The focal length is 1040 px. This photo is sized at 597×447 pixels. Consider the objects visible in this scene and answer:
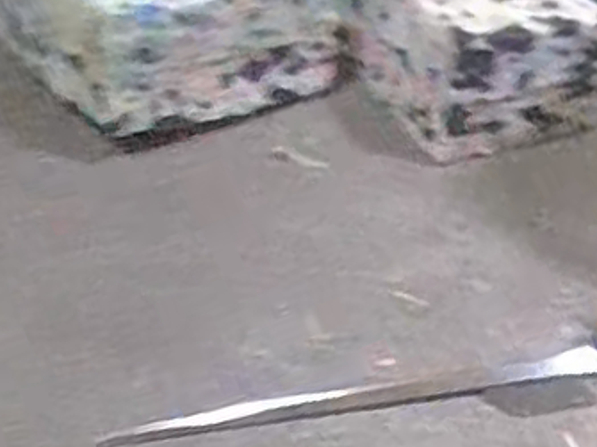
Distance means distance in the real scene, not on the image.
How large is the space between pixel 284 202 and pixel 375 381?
14.7 centimetres

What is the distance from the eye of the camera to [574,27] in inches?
24.87

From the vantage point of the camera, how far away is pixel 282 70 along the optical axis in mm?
669

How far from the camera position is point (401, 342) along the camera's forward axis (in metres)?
0.537

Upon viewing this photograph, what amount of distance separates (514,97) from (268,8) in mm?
162

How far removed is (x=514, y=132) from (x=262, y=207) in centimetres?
17.8

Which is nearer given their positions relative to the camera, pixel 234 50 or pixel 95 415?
pixel 95 415

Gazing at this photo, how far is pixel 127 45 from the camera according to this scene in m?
0.589

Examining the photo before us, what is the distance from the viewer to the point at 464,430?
49.6cm

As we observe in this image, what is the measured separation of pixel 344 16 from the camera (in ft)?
2.236

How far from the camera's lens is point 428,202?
63.0 cm

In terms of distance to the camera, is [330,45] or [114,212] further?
[330,45]

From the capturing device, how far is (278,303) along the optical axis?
0.553 metres

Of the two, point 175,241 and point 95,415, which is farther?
point 175,241

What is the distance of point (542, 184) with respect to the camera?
0.654 metres

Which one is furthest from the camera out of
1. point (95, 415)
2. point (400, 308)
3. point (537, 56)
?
point (537, 56)

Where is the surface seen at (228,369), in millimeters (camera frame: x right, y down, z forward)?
(-34, 72, 513)

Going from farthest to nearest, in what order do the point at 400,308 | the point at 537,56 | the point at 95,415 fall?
the point at 537,56
the point at 400,308
the point at 95,415

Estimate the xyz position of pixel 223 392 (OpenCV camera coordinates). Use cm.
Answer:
(-3.6, 8.2, 50.1)

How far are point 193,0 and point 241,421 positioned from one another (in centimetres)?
25.3

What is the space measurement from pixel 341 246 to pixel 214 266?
2.93 inches

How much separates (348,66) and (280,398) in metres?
0.281

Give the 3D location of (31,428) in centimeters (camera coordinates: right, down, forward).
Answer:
(-12.2, 9.4, 47.6)
